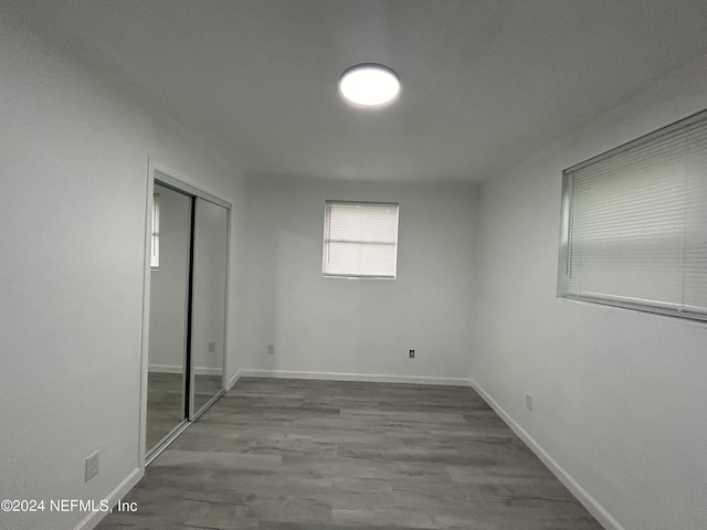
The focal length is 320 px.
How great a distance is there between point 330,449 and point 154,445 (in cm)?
135

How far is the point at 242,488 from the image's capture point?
2.10 m

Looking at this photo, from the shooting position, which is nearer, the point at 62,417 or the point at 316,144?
the point at 62,417

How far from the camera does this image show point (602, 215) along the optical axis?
212 centimetres

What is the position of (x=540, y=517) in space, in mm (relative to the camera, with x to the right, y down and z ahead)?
(1134, 1529, 1938)

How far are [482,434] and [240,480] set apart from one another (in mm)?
2078

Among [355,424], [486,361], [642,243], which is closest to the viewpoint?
[642,243]

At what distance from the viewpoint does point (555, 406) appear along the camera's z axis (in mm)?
2398

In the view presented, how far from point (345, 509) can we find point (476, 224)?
11.1ft

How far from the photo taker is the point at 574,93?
1800 mm

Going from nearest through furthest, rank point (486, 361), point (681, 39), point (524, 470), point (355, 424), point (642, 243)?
point (681, 39)
point (642, 243)
point (524, 470)
point (355, 424)
point (486, 361)

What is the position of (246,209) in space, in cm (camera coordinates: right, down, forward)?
(-135, -71, 407)

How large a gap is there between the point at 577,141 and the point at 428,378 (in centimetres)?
306

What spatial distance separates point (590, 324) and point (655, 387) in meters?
0.52

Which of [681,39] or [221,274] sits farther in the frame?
[221,274]

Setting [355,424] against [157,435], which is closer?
[157,435]

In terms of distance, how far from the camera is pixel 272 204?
162 inches

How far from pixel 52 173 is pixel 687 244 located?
119 inches

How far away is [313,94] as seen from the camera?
74.9 inches

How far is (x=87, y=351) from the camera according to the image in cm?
167

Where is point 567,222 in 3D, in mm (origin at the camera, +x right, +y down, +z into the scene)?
(1623, -323, 2430)

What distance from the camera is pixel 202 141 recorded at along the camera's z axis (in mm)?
2795

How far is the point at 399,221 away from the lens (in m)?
4.13
